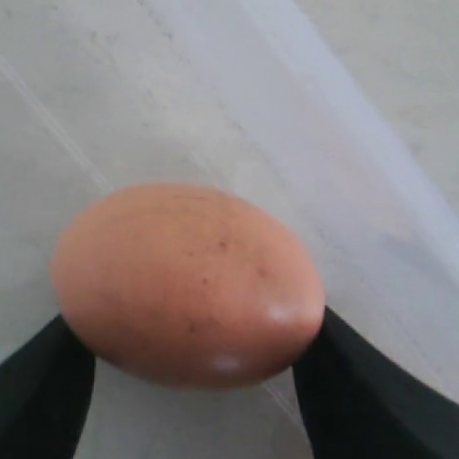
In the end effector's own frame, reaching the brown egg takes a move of 0.00 m left, 0.03 m up and 0.03 m back.
